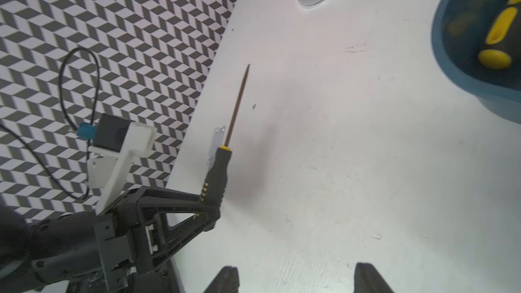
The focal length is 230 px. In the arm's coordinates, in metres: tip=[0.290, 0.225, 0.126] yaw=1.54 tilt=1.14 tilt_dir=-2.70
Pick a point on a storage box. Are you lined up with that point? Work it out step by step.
Storage box: at (507, 101)
Going straight down, the gripper lands at: (397, 272)
Error right in the image ≈ 0.084 m
Error up in the image ≈ 0.062 m
Image right, in the arm's axes = (cos(yaw), sin(yaw)) = (cos(1.54), sin(1.54)) = (0.031, 1.000)
Image up, in the arm's axes = (-sin(yaw), cos(yaw)) = (-1.000, 0.031)
Move = error right × image right + error up × image up = 0.084 × (0.031, 1.000) + 0.062 × (-1.000, 0.031) = (-0.059, 0.086) m
Goal = tip + move = (0.290, 0.225) + (-0.059, 0.086) = (0.231, 0.311) m
Length of the move = √((-0.059)² + 0.086²) = 0.104 m
Lined up (within 0.02 m)? 0.104 ≥ 0.02, so no
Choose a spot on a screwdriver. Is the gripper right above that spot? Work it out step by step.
Screwdriver: at (217, 171)
Going straight down, the gripper lands at: (397, 272)
Error right in the image ≈ -0.163 m
Error up in the image ≈ 0.096 m
Image right, in the arm's axes = (cos(yaw), sin(yaw)) = (cos(1.54), sin(1.54)) = (0.031, 1.000)
Image up, in the arm's axes = (-sin(yaw), cos(yaw)) = (-1.000, 0.031)
Move = error right × image right + error up × image up = -0.163 × (0.031, 1.000) + 0.096 × (-1.000, 0.031) = (-0.101, -0.160) m
Goal = tip + move = (0.290, 0.225) + (-0.101, -0.160) = (0.189, 0.065) m
Length of the move = √((-0.101)² + (-0.160)²) = 0.189 m
Lined up (within 0.02 m)? 0.189 ≥ 0.02, so no
